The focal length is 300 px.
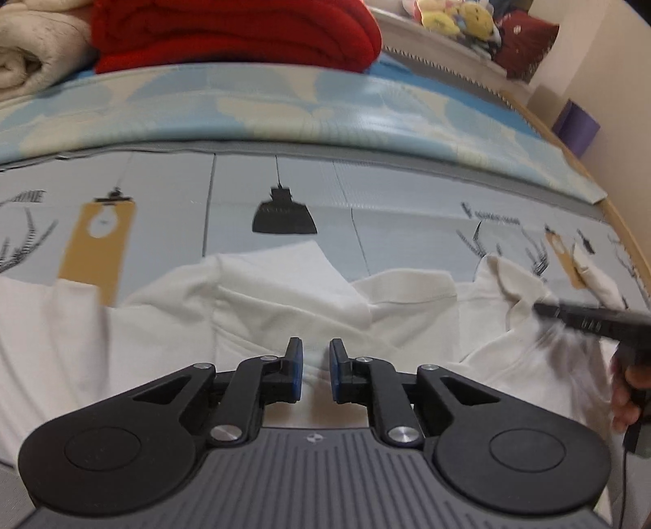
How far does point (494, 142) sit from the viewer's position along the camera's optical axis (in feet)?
1.828

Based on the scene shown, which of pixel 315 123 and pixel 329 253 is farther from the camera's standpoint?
pixel 315 123

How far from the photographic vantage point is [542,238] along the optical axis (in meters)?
0.384

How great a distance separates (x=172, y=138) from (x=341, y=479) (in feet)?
1.194

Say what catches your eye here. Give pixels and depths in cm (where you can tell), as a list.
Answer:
- grey printed mat (407, 204): 33.0 cm
- purple bin (577, 126)
- small white shirt (252, 298): 17.8 cm
- blue leaf-pattern mat (284, 101): 39.5 cm
- red folded blanket (227, 32): 40.5 cm

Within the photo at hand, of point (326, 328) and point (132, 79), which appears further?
point (132, 79)

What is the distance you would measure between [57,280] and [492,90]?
4.960ft

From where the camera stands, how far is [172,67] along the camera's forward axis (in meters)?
0.409

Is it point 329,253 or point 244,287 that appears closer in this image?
point 244,287

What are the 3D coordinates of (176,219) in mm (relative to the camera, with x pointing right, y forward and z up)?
(-123, 242, 45)

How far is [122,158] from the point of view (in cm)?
26.9

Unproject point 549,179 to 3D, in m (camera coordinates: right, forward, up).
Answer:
(0.536, 0.526, 0.212)

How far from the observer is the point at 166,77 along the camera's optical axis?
392 millimetres

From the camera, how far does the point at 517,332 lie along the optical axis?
24.5 cm

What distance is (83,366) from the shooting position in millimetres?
141

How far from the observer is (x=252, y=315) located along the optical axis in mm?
178

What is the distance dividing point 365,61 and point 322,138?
1.027ft

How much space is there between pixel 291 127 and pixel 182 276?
0.814 ft
